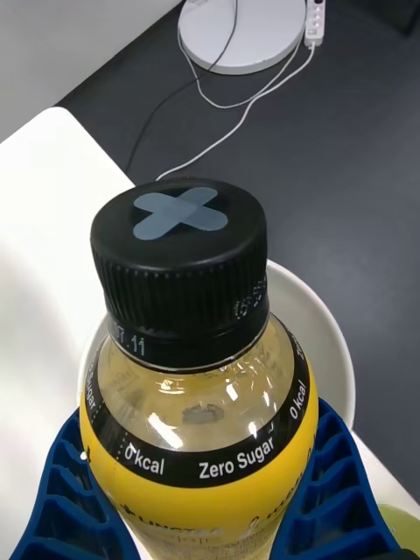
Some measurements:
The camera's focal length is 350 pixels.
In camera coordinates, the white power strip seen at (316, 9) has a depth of 60 in.
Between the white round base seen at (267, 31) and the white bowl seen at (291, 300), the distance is 67 in.
